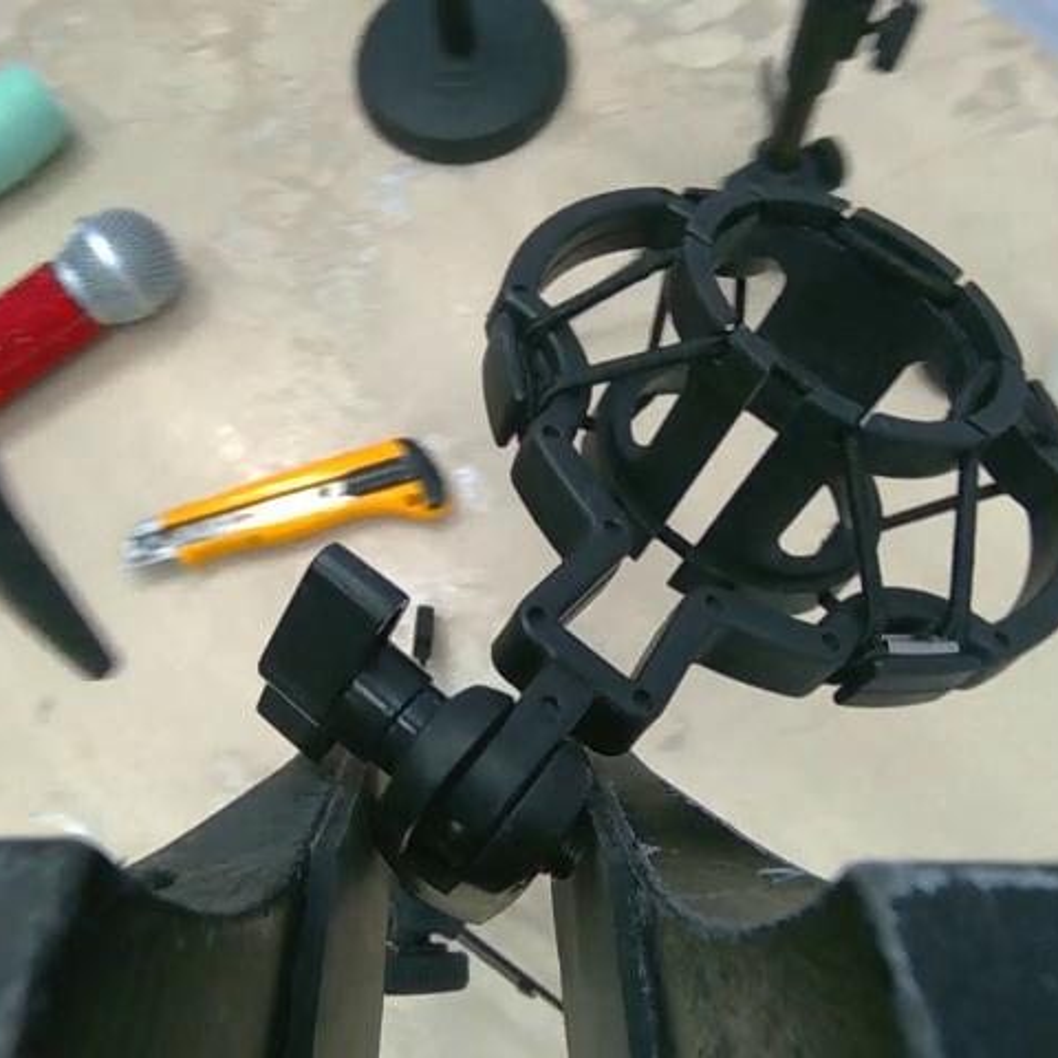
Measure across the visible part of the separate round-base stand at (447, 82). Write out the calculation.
Real size ≈ 10.3 cm
Endpoints: (358, 82), (565, 82)
Size in the image = 565 − 358 = 207 px
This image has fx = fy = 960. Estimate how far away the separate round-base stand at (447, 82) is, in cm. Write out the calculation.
Distance from the camera = focal length × real size ÷ size in the image = 960 × 10.3 ÷ 207 = 47.8 cm
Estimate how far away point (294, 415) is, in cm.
44.6
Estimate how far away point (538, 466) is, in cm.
12.4
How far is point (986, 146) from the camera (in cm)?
45.2
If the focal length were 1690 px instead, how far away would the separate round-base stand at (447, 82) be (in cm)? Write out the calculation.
Distance from the camera = focal length × real size ÷ size in the image = 1690 × 10.3 ÷ 207 = 84.1 cm
